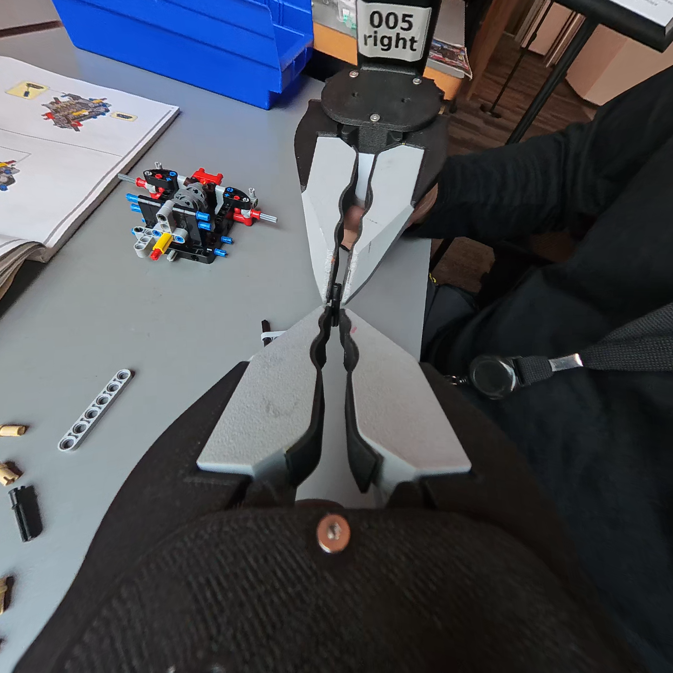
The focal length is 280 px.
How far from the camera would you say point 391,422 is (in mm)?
75

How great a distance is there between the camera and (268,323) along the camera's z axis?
0.206 m

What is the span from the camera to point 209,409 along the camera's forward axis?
78 millimetres

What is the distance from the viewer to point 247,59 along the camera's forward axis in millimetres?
354

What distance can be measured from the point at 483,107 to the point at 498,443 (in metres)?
3.933

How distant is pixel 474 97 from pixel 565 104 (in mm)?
1496

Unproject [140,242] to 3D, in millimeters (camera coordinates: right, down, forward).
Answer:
(-144, -69, 207)

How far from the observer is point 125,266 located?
0.210 meters

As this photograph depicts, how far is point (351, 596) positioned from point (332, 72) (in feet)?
2.337

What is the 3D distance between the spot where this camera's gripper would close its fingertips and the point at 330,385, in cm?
6.5

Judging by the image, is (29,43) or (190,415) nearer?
(190,415)

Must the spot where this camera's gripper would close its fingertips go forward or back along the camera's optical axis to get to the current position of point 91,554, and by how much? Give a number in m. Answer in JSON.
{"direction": "back", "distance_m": 0.102}

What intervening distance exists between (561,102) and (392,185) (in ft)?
16.930

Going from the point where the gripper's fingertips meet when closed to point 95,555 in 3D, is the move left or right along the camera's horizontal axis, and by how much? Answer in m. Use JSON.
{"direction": "left", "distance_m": 0.043}

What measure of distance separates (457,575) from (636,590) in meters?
0.167

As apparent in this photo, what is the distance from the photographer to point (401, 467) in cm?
6.5

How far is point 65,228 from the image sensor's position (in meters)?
0.209

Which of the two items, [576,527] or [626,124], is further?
[626,124]

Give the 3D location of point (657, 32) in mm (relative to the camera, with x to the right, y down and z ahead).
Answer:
(531, -503, 467)

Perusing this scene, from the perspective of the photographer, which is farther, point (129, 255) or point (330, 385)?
point (129, 255)

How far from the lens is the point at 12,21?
0.377 meters

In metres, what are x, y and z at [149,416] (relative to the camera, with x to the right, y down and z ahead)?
(-0.106, 0.046, 0.160)

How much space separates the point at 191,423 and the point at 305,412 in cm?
3.0

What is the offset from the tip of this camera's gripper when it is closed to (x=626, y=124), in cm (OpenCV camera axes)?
(26.1, -17.5, 10.1)

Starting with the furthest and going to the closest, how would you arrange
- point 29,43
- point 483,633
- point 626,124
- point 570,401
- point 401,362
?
point 29,43
point 626,124
point 570,401
point 401,362
point 483,633

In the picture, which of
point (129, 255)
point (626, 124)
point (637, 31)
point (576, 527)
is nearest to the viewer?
point (576, 527)

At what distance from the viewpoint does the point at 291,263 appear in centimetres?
25.0
